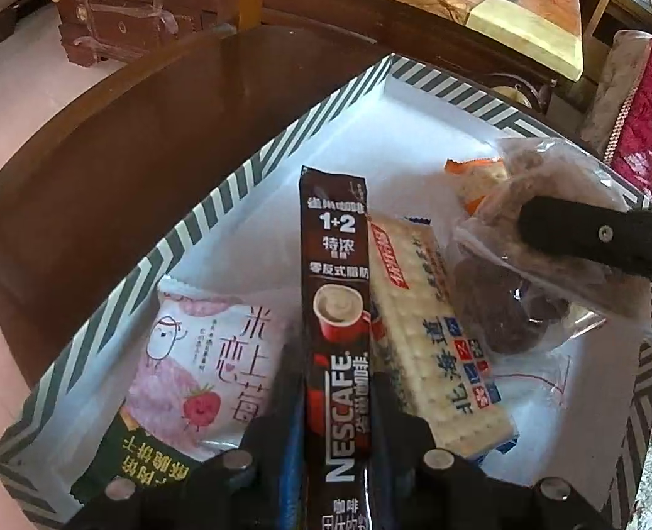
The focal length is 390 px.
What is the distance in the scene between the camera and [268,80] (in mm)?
276

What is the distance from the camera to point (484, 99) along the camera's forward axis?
0.230m

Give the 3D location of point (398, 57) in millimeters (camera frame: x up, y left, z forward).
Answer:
(148, -50, 242)

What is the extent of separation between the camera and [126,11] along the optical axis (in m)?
0.724

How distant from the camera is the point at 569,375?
0.161m

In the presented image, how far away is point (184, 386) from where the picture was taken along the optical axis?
121 millimetres

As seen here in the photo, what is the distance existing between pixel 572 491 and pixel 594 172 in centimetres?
12.7

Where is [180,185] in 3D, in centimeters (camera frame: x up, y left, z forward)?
(4.8, 8.6, 21.3)

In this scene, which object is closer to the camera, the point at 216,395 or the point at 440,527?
the point at 440,527

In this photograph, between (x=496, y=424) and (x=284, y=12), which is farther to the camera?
(x=284, y=12)

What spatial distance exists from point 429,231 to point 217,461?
0.138 meters

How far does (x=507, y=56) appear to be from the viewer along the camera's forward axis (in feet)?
1.397

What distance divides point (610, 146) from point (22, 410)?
1.710ft

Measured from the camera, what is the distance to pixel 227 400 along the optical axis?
0.119m

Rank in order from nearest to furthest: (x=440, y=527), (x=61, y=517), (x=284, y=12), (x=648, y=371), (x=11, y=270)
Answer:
1. (x=440, y=527)
2. (x=61, y=517)
3. (x=648, y=371)
4. (x=11, y=270)
5. (x=284, y=12)

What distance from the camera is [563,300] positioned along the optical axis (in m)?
0.125

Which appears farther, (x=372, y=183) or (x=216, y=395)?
(x=372, y=183)

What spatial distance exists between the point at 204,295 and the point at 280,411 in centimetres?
6.9

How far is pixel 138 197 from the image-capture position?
8.12 inches

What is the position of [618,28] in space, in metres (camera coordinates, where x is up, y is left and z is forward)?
(0.834, -0.987, 0.842)

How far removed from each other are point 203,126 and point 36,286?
0.148m

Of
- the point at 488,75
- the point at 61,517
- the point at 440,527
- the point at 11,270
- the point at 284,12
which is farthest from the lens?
the point at 284,12

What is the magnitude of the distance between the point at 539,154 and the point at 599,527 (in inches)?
5.73
